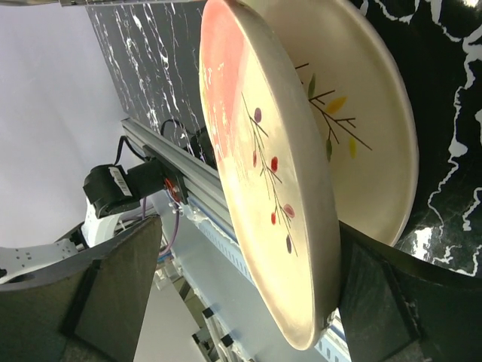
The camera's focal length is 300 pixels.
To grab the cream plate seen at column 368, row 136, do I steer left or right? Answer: right
